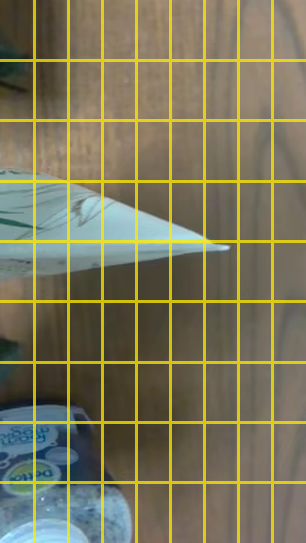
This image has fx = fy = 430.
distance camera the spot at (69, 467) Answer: 204 mm
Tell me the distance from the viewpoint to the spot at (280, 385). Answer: 335 mm
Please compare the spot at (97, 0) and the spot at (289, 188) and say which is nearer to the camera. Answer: the spot at (97, 0)
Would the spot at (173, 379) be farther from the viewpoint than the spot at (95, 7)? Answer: yes
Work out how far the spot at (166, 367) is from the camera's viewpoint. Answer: 302 mm
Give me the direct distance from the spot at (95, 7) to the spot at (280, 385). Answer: 293 mm
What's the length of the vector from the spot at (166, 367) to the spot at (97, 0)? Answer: 243 mm
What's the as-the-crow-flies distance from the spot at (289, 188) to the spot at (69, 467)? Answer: 231 mm
